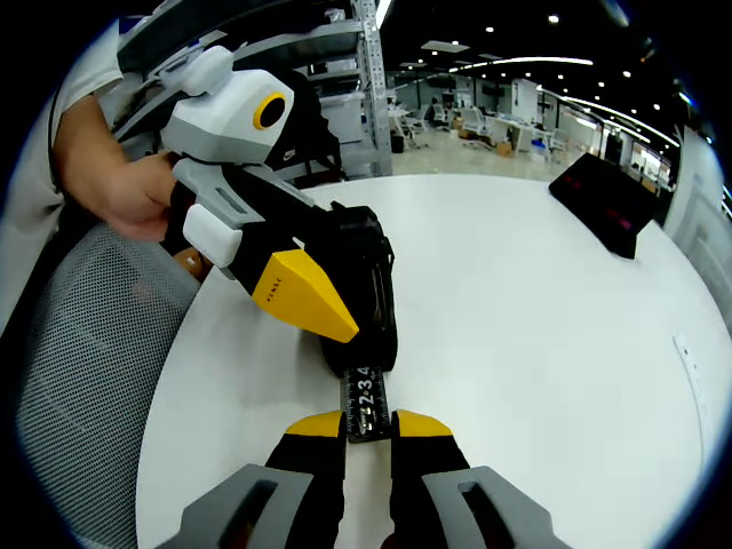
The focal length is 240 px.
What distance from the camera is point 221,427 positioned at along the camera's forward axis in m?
0.127

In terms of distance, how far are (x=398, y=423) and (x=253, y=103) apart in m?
0.169

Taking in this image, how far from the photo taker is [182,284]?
9.37 inches

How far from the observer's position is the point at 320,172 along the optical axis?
2.951 feet

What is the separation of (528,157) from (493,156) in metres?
0.855

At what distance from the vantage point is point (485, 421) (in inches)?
4.68

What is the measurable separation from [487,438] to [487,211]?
292 mm

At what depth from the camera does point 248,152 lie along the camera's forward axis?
0.396 ft

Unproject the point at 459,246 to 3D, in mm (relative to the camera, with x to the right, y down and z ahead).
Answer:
(97, -47, 246)

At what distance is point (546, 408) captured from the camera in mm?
113

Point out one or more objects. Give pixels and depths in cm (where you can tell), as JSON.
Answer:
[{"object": "numbered blade", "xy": [366, 395], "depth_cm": 12.2}, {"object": "case", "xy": [360, 287], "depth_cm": 13.4}, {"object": "mesh chair", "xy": [80, 379]}]

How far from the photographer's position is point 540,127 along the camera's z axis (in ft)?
9.928

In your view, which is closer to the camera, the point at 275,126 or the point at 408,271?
the point at 275,126

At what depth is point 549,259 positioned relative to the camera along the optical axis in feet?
0.696

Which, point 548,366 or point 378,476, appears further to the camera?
point 548,366

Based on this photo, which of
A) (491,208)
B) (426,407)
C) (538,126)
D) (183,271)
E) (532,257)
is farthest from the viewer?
(538,126)

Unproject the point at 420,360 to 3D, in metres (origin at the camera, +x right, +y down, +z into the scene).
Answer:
(0.034, 0.048, 0.157)

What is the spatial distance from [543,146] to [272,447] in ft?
16.489
